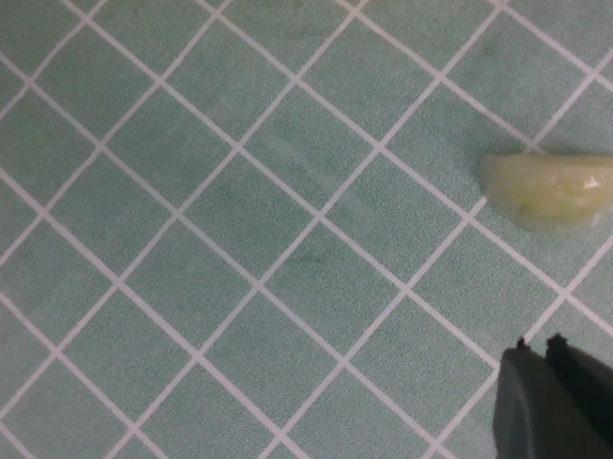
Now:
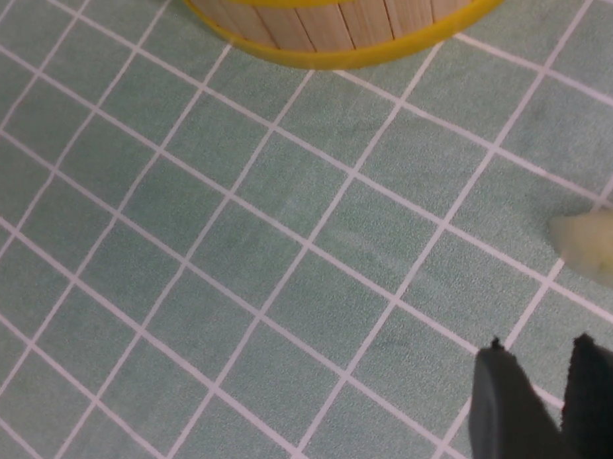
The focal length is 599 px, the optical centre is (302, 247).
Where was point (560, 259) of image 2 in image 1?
[484, 197]
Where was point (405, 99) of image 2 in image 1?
[360, 9]
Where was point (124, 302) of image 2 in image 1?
[28, 180]
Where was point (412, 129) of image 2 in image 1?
[363, 43]
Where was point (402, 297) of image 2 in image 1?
[327, 215]
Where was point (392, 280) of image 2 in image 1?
[319, 196]
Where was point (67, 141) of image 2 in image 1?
out of view
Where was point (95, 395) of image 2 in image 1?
out of view
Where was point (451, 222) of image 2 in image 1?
[387, 146]
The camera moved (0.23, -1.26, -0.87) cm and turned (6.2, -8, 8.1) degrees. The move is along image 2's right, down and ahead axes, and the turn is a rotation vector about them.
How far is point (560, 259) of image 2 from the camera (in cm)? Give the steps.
Same point in image 1: (484, 197)
Lens distortion: small
Corrected for the turn = (484, 197) rotated by (-6.2, 8, -8.1) degrees = (574, 228)
Disparity in y = 228 − 259 = -31 px
Pixels from centre = 228 − 247 = -19 px
Depth = (focal length × move down − pixels from centre × move ahead) / disparity = (599 × (-1.26) − (-19) × (-0.87)) / (-31) = (-754.74 − 16.53) / (-31) = -771.27 / (-31) = 24.9 cm
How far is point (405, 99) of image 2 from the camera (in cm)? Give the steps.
Same point in image 1: (360, 9)
Lens distortion: small
Corrected for the turn = (360, 9) rotated by (-6.2, 8, -8.1) degrees = (413, 66)
Disparity in y = 66 − 99 = -33 px
Pixels from centre = 66 − 247 = -181 px
Depth = (focal length × move down − pixels from centre × move ahead) / disparity = (599 × (-1.26) − (-181) × (-0.87)) / (-33) = (-754.74 − 157.47) / (-33) = -912.21 / (-33) = 27.6 cm
